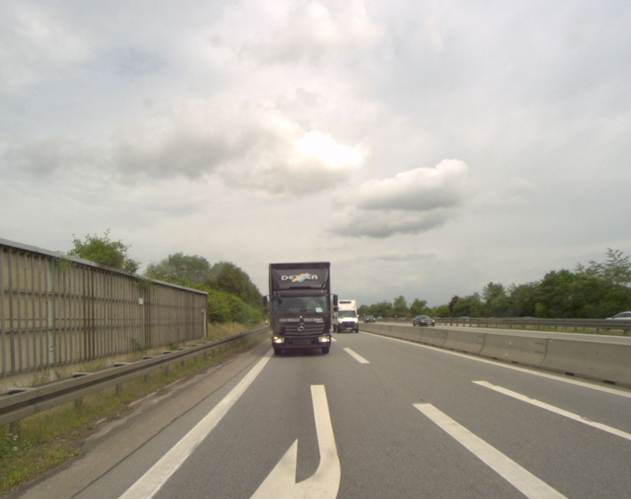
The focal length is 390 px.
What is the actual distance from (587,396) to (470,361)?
5.53 meters

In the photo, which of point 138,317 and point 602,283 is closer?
point 138,317

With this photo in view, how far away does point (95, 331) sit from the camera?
9.60 m

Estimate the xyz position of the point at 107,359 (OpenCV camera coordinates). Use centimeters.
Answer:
(-581, 301, 1004)

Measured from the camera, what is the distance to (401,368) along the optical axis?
11.3m

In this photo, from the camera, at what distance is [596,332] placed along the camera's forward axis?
25.2m

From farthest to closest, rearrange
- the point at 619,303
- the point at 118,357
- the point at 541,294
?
1. the point at 541,294
2. the point at 619,303
3. the point at 118,357

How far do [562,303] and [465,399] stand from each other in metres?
78.1

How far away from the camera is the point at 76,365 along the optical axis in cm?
868

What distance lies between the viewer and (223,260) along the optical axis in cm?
6290

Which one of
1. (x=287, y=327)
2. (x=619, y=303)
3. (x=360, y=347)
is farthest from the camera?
(x=619, y=303)

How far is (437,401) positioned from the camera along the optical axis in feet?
23.0

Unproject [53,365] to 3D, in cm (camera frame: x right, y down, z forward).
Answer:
(-574, 248, 781)

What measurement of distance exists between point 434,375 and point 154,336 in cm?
977

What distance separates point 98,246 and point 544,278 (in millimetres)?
89926

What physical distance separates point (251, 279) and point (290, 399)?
63637mm

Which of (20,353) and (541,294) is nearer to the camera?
(20,353)

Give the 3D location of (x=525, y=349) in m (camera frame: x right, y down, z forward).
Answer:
(5.99, 2.90, 11.08)

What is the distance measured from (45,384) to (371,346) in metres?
14.8

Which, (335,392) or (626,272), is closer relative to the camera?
(335,392)

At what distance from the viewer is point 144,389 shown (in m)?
7.96

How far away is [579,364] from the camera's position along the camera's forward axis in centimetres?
890

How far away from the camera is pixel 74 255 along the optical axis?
10.4 metres
